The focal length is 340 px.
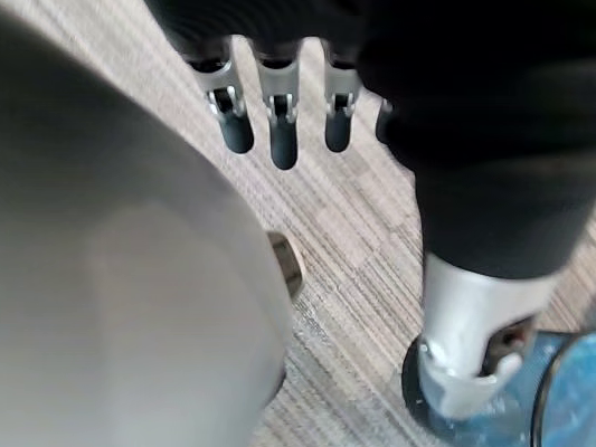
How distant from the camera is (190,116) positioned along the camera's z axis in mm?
478

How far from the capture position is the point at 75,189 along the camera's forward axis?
74 mm

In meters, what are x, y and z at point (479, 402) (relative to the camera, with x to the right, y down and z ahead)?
(0.052, 0.051, 0.093)

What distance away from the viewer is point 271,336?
0.418ft

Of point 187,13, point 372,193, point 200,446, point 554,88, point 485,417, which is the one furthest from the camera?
point 372,193

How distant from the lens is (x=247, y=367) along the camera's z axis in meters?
0.112

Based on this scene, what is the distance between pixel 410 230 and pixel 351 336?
7.97 inches

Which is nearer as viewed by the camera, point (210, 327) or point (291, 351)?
point (210, 327)

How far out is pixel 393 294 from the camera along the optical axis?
20.74 inches

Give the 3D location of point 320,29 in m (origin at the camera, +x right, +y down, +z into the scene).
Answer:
(0.004, -0.036, 0.062)

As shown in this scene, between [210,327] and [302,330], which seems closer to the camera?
[210,327]

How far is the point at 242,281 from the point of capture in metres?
0.114

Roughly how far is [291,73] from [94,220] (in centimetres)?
8.4

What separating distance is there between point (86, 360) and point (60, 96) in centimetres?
5.6

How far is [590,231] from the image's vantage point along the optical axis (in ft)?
2.325

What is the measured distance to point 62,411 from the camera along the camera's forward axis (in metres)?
0.066

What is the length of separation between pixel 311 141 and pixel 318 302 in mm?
248

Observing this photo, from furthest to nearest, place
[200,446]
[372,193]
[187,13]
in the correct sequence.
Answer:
[372,193], [200,446], [187,13]

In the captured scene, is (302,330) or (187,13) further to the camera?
(302,330)

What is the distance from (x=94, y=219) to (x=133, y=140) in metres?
0.024

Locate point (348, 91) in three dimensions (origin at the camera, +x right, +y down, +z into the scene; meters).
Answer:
(0.020, -0.052, 0.129)

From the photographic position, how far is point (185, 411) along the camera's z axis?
8.9 cm

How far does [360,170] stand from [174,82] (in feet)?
0.992
